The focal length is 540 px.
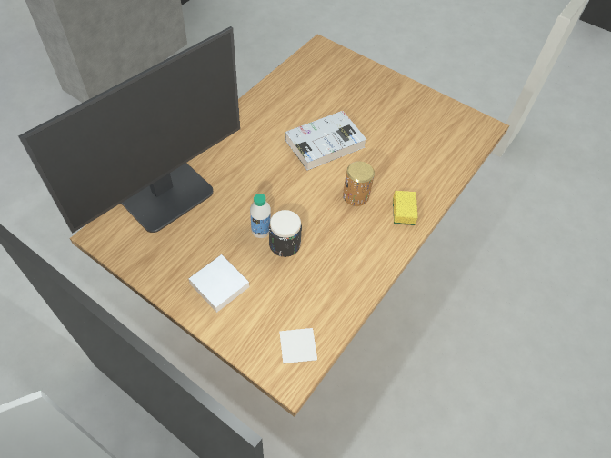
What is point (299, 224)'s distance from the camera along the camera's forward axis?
4.325ft

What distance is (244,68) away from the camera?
279.2 cm

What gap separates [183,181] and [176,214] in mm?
117

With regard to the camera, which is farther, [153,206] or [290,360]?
[153,206]

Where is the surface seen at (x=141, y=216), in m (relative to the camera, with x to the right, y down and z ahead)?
(-0.439, -0.033, 1.422)

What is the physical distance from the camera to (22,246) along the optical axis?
44.04 inches

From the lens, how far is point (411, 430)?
5.881 feet

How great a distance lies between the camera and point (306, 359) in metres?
1.228

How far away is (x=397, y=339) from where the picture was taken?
6.476ft

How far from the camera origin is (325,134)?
1.591 metres

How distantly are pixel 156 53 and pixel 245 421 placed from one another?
1893 millimetres

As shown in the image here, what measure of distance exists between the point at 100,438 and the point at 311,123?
3.990 feet

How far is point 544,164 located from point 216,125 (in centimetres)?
170.5

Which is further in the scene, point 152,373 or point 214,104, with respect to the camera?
point 214,104

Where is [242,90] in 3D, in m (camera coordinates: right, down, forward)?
(-0.319, -0.699, 2.697)

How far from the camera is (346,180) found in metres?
1.429

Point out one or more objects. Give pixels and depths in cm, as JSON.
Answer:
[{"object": "monitor", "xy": [141, 139], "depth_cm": 126.4}, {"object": "sponge", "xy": [405, 207], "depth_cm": 144.7}, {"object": "book", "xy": [325, 140], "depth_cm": 157.6}, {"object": "can", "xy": [358, 184], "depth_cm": 140.5}]

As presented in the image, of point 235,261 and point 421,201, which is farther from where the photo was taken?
point 421,201
